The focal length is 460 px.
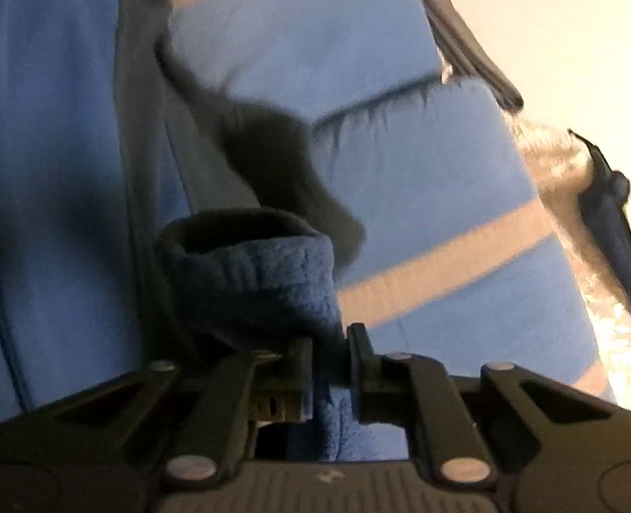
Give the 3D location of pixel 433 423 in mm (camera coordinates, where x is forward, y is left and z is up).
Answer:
(71, -19, -27)

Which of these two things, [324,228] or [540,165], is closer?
[324,228]

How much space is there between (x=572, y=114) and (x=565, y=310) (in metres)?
0.431

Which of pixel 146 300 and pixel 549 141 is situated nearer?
pixel 146 300

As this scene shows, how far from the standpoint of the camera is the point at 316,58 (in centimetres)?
45.6

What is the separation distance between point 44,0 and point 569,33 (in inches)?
32.64

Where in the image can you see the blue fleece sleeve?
(261, 281)

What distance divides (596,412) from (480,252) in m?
0.398

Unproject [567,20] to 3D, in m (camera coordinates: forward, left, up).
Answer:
(0.695, -0.464, 0.427)

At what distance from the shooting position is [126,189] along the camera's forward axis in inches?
10.65

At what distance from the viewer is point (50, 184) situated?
8.16 inches

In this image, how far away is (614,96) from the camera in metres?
0.685

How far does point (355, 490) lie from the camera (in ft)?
0.183

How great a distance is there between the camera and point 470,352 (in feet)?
1.442

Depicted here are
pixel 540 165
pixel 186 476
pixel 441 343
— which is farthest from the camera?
pixel 540 165

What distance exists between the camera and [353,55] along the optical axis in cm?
46.7

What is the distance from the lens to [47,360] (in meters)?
0.181

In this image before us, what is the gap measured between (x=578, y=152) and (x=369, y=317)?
381 millimetres
